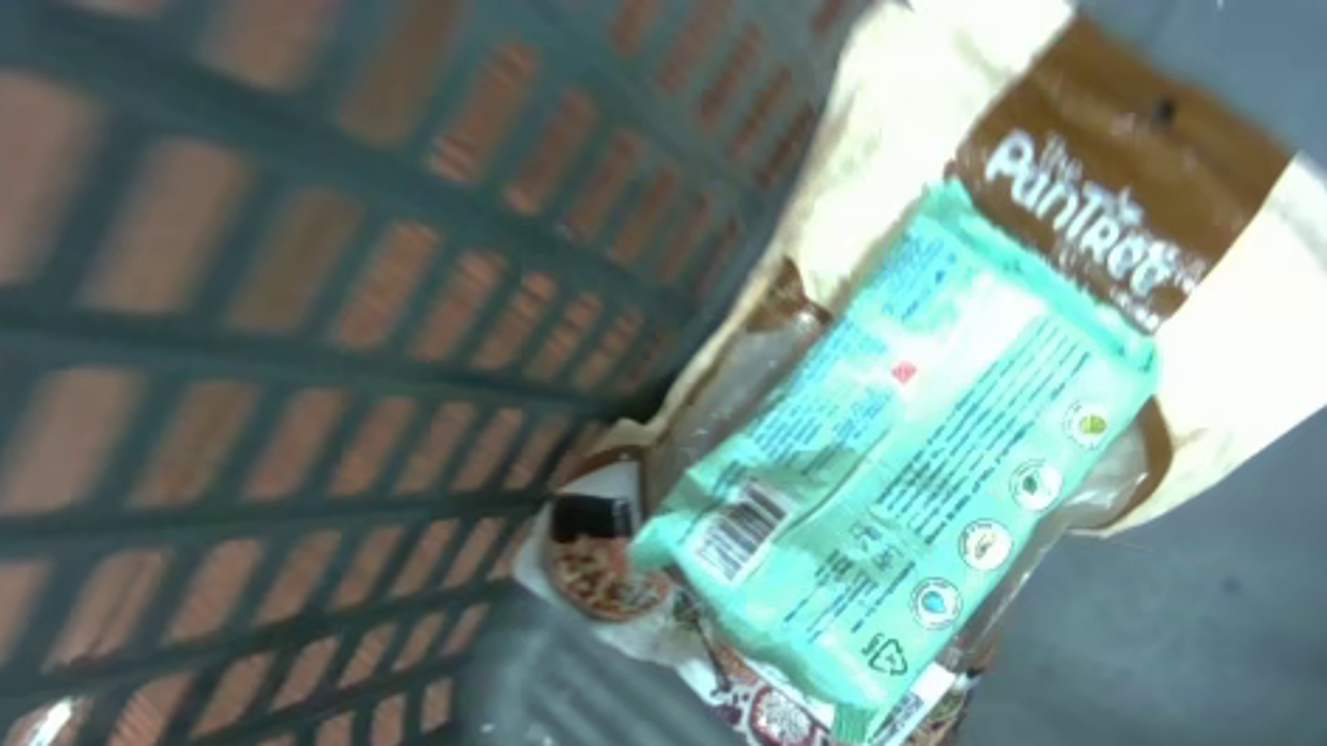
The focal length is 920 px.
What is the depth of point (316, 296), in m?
0.16
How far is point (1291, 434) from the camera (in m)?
0.25
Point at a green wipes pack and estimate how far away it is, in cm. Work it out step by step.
Pixel: (843, 530)
Edge pixels: (741, 651), (1055, 271)
Span in pixels = √((1055 − 741)² + (651 − 271)²) = 493 px
Real span ≈ 12.5 cm
Depth = focal length × real span / span in pixels = 920 × 12.5 / 493 = 23.3 cm
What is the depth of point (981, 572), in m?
0.22
